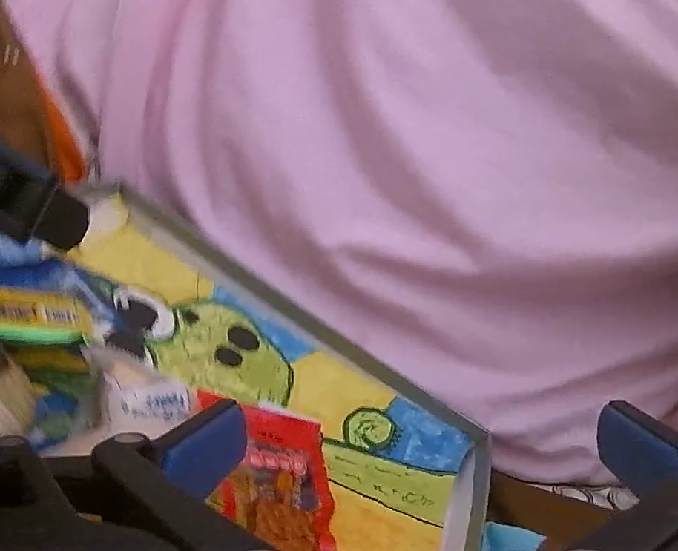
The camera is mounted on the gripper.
Operator: At what distance from the camera does point (x=88, y=319) appear (centimeters)? Format: JSON
Robot: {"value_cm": 29.5}
Operator: How far into the scene is point (x=426, y=239), counting from the camera (centimeters)? Format: JSON
Robot: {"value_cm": 40.0}
Operator: Tell me the distance between point (x=435, y=504) and point (x=412, y=158). (Unit: centimeters) Format: JSON
Robot: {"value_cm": 24.5}
Operator: How far apart are point (x=49, y=540) and point (x=237, y=170) in real space, point to point (centimeters)? Format: JSON
Robot: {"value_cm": 37.6}
Operator: camera to point (x=49, y=540) longer than camera to point (x=237, y=170)? Format: JSON
Robot: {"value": false}
Operator: camera to point (x=412, y=158) distance pls
(Unit: centimeters) Format: JSON
Robot: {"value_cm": 39.7}
Operator: distance camera point (x=435, y=504)
(Unit: centimeters) Format: JSON
Robot: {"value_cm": 34.0}
Operator: What is the depth value of point (x=587, y=406) (centimeters)? Format: JSON
Robot: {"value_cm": 38.9}
